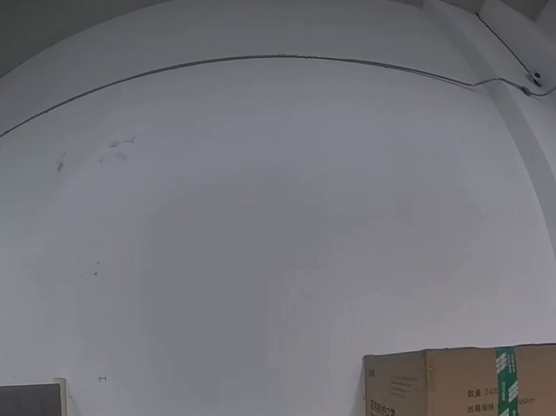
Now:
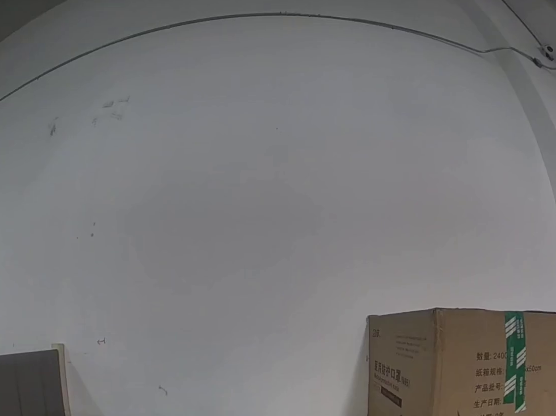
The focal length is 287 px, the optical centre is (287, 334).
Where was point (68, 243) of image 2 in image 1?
[71, 280]
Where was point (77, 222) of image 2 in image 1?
[81, 259]
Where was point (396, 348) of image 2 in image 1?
[390, 388]
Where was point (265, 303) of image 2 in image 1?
[263, 344]
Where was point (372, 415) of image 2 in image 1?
out of view
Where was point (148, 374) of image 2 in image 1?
[147, 412]
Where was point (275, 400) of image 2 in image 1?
out of view
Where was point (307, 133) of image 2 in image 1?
[302, 176]
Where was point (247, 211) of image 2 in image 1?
[245, 254]
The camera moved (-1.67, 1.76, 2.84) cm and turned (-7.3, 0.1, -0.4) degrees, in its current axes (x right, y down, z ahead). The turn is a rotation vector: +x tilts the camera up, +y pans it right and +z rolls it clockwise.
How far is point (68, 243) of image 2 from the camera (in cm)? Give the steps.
Same point in image 1: (71, 280)
Lens distortion: too large to triangulate
Estimated depth ≈ 119.4 cm
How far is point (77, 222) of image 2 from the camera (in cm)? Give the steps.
Same point in image 1: (81, 259)
Lens distortion: too large to triangulate
Estimated depth ≈ 119.3 cm
